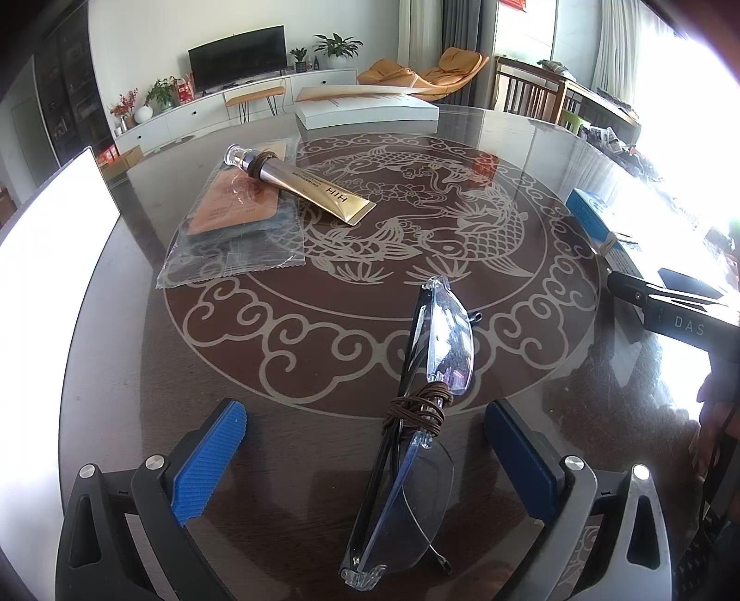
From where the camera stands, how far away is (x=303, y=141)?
0.30m

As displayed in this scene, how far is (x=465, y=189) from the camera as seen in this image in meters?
0.22

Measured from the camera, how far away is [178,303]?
0.15 metres

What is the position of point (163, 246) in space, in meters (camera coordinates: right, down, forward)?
(-0.161, -0.062, 0.185)

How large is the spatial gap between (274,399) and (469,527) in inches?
3.90

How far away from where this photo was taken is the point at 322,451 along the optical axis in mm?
105

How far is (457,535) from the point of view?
8.3 centimetres

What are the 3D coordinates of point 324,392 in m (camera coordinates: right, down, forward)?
(-0.016, 0.030, 0.120)

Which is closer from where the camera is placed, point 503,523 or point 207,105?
point 503,523

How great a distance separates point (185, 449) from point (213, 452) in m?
0.01

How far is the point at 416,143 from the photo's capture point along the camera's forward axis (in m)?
0.29

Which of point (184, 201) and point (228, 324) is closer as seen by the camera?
point (228, 324)

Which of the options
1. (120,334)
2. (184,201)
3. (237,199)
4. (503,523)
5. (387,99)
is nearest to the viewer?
(503,523)

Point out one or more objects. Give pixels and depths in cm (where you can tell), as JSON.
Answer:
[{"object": "white panel", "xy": [51, 227]}, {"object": "gold tube", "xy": [301, 183], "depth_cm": 18.8}, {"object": "clear plastic packet", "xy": [236, 222]}, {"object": "glass table", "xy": [324, 352]}, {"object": "white flat box", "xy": [366, 109], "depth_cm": 32.7}]

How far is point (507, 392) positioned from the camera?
0.386ft

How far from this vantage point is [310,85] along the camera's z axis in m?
1.89

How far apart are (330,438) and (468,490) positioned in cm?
6.0

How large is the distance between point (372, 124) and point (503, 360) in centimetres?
37.3
